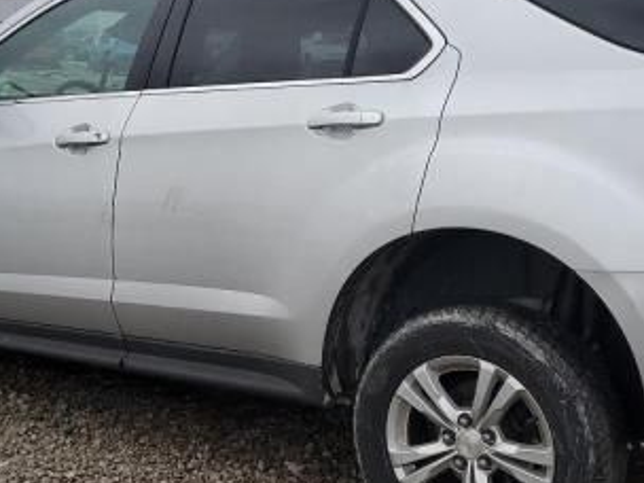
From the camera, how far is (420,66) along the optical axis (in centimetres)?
284

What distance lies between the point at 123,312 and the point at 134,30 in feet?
3.24

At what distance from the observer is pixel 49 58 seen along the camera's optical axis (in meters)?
3.83

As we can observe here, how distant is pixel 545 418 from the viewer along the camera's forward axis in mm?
2567

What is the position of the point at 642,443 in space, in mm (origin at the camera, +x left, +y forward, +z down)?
(-833, 2633, 526)

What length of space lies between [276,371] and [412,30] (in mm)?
1083

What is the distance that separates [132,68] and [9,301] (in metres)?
0.97

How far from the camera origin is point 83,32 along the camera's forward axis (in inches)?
148

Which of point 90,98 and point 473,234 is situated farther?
point 90,98

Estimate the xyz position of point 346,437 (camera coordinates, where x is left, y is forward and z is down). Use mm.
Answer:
(-93, 3855, 745)

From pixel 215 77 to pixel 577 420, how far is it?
62.2 inches

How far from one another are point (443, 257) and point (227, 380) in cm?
80

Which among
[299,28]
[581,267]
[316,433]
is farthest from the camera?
[316,433]

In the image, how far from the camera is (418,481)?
2.80 meters

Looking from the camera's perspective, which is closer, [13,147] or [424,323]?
[424,323]

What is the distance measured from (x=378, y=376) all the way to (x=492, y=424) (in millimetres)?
347

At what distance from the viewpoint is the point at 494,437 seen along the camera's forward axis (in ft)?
8.76

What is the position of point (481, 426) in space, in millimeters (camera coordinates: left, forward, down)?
(-421, 2673, 489)

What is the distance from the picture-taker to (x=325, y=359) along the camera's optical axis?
117 inches

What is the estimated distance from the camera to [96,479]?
11.1 ft

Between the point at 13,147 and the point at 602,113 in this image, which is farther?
the point at 13,147

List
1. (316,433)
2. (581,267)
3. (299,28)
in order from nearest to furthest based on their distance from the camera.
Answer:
(581,267) → (299,28) → (316,433)

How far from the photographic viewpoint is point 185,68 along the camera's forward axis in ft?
11.1
